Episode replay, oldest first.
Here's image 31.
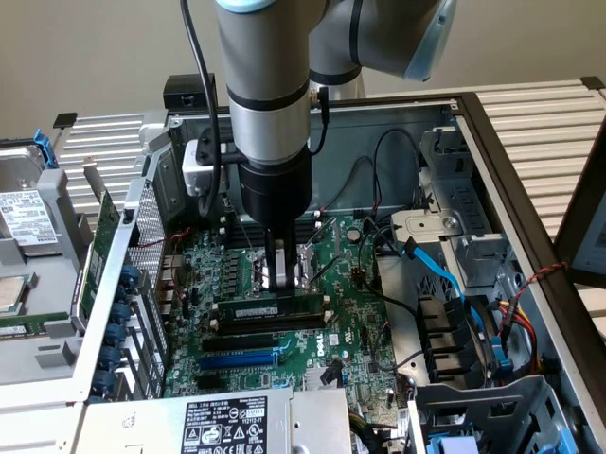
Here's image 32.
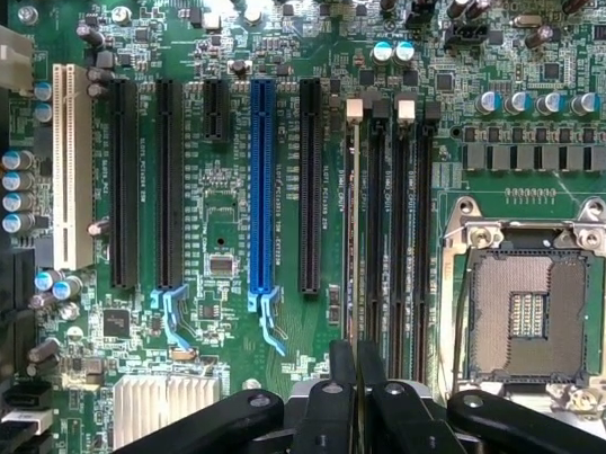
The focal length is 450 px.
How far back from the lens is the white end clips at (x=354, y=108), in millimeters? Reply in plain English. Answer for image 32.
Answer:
Approximately 175 mm.
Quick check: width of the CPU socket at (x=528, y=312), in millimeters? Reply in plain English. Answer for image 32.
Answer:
It measures about 51 mm.
